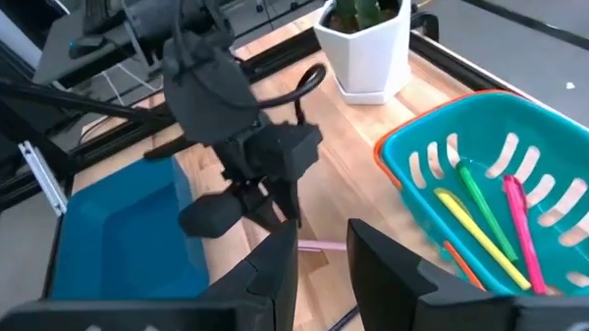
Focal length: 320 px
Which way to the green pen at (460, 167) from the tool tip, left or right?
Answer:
Right.
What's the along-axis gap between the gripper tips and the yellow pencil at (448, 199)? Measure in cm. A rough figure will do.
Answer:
25 cm.
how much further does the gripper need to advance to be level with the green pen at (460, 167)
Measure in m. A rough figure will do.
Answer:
0.29 m.
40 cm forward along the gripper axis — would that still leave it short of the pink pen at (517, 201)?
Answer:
No.
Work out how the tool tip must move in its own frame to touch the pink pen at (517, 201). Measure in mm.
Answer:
Right: 239 mm, down: 95 mm, forward: 227 mm.
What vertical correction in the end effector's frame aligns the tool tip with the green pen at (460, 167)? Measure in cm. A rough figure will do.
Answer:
Down: 7 cm.
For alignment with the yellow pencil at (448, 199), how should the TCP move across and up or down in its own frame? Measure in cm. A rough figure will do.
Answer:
Right: 17 cm, down: 10 cm.
